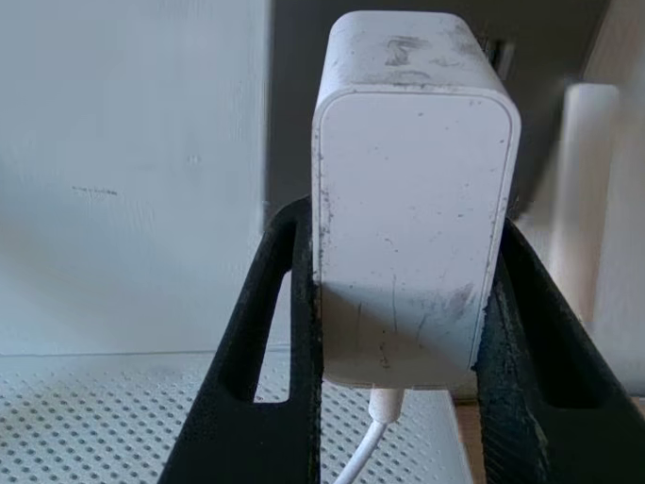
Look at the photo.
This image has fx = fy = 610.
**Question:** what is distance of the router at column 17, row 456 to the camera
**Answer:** about 0.220 m

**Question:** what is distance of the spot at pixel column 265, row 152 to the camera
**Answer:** about 0.184 m

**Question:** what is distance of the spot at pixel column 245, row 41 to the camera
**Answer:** about 0.170 m

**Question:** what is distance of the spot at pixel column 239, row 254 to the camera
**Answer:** about 0.223 m

